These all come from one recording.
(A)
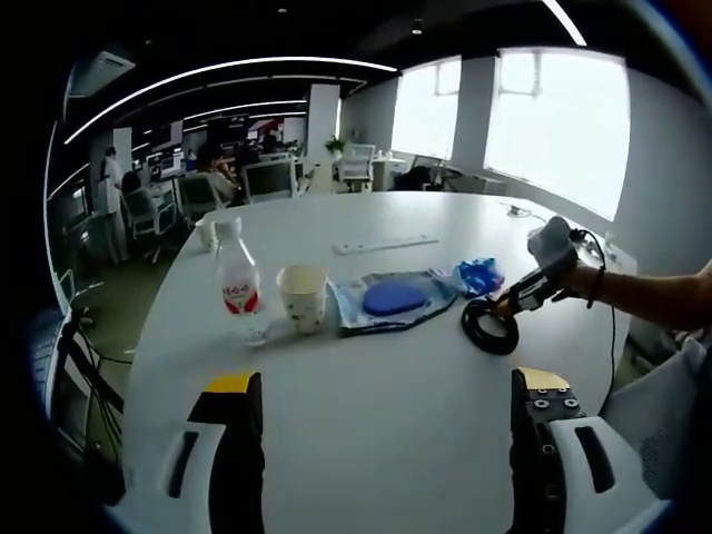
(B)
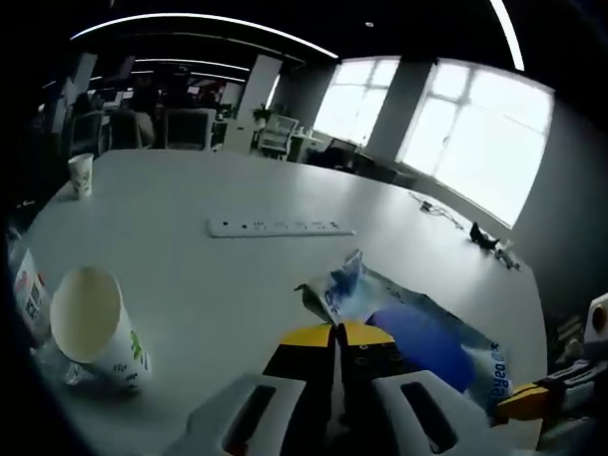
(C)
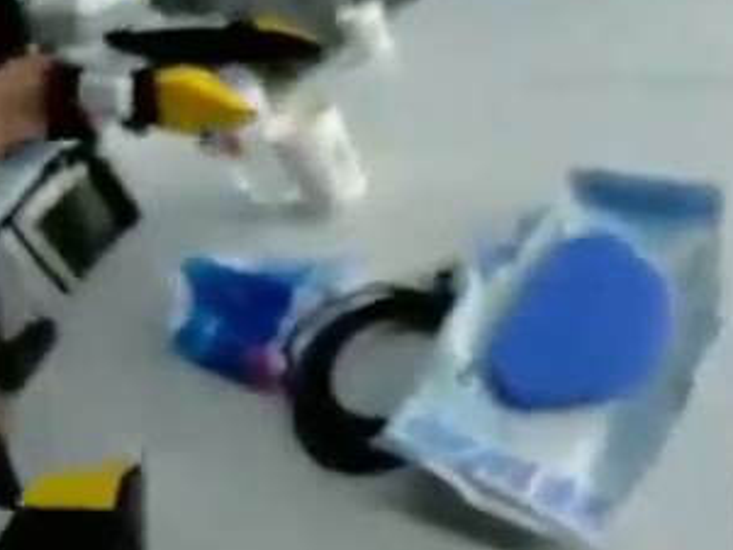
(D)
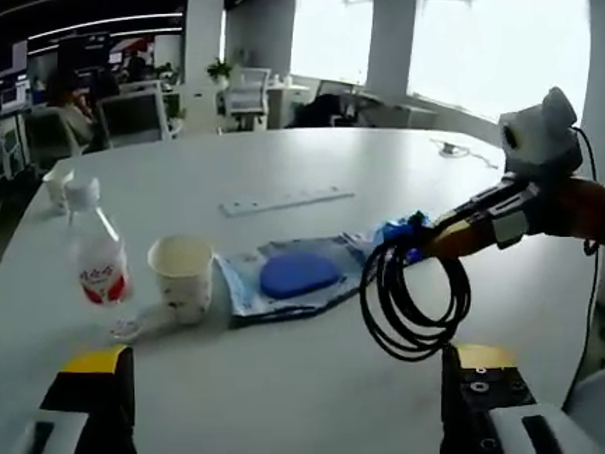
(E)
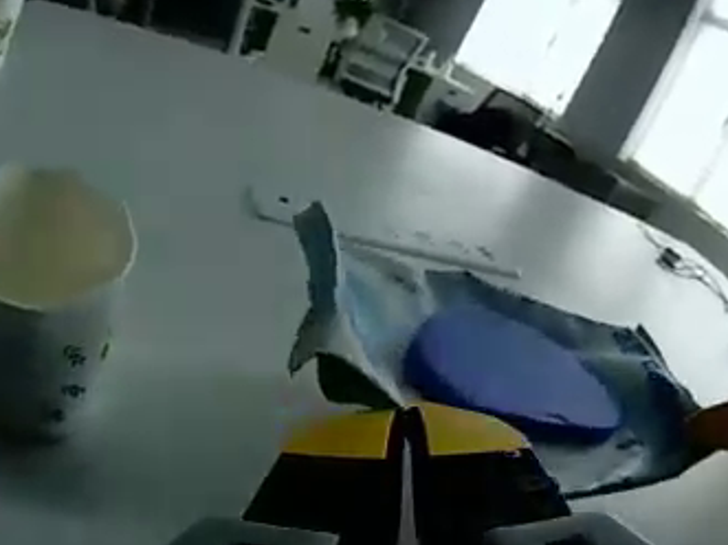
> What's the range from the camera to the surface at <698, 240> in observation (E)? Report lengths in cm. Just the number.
191
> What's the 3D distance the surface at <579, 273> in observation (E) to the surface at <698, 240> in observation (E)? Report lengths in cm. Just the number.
193
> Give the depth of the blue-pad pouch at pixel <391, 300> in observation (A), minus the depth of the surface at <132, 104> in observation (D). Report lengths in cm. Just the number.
-110
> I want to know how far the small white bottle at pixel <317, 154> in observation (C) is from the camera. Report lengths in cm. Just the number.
40
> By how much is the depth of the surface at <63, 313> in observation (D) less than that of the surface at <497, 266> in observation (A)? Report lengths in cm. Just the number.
28
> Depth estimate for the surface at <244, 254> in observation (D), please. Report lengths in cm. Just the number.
40
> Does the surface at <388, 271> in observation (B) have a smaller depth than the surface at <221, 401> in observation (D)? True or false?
False.
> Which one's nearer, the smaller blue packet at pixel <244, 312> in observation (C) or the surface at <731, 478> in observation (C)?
surface at <731, 478> in observation (C)
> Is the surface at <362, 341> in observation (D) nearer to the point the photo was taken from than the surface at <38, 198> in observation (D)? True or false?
True.
